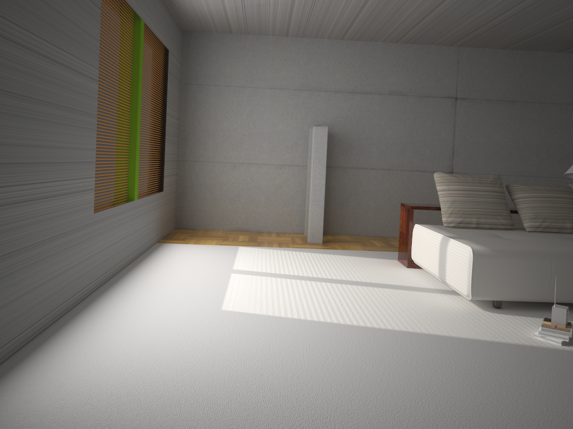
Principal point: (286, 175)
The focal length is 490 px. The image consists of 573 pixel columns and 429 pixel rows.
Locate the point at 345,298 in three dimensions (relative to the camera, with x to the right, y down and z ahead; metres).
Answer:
(0.51, 1.07, 4.27)

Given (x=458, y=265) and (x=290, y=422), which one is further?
(x=458, y=265)

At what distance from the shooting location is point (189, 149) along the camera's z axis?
25.9ft

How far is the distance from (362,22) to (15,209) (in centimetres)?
539

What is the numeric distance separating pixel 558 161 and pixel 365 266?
4541 mm

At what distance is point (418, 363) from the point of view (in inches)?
115

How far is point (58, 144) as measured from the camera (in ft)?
10.7

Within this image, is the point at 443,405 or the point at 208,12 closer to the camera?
the point at 443,405

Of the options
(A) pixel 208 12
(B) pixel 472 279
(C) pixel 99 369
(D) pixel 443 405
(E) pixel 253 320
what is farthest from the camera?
(A) pixel 208 12

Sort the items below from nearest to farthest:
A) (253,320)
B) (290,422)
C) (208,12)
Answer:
(290,422) → (253,320) → (208,12)

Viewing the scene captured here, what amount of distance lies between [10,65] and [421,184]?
21.7 ft

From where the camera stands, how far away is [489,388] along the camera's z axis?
8.67 feet

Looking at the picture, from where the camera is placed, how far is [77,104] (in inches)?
140

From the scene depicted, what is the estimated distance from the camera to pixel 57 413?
2.19 meters

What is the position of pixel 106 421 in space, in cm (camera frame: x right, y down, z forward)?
(-78, 107, 215)

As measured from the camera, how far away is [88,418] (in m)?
2.16

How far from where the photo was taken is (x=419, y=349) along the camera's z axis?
3.15 metres

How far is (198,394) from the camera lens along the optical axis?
2.43m

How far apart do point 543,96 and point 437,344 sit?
630cm

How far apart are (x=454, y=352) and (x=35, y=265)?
8.73ft

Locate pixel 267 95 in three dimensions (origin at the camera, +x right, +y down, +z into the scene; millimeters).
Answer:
(-309, -1269, 7909)

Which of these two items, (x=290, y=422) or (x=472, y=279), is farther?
(x=472, y=279)

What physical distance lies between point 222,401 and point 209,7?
536cm
